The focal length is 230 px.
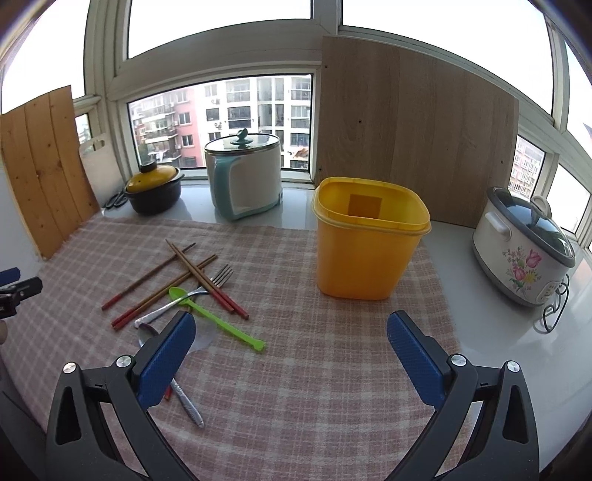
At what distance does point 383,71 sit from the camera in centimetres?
35.3

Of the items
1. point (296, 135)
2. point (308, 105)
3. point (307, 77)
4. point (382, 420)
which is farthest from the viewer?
point (296, 135)

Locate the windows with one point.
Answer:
[229,107]

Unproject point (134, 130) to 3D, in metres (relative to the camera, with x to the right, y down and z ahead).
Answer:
(-0.565, -0.414, 0.595)

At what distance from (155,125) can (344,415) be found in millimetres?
875

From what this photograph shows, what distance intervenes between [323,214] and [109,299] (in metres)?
0.38

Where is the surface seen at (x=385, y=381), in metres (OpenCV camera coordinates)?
(0.111, 0.160, 0.218)

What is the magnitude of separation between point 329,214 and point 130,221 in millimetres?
516

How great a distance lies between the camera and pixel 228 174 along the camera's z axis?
388 mm

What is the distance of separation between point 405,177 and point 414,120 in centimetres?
13.9

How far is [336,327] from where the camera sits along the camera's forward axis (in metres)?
0.28

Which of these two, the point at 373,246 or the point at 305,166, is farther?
the point at 305,166

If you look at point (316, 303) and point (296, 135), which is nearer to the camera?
point (316, 303)

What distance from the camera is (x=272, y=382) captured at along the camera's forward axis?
0.23 m

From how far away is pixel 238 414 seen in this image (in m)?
0.19

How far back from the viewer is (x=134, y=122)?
577 millimetres

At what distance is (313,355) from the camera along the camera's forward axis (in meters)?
0.25

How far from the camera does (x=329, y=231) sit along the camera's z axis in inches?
9.74
